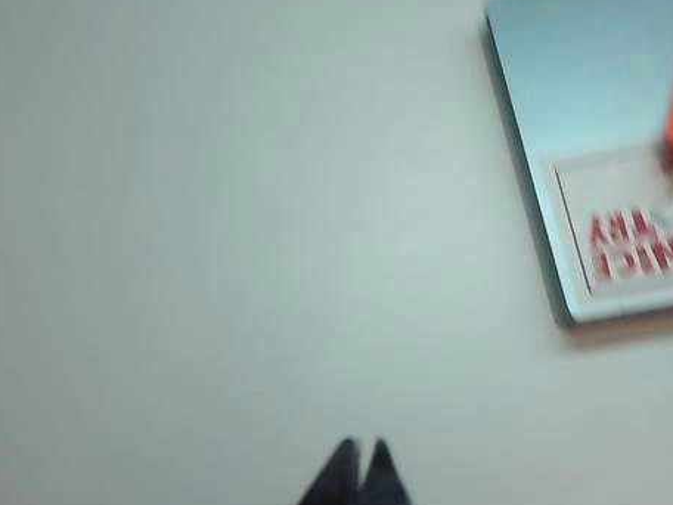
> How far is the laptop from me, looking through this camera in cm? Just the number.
36.0
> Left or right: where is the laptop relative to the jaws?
right
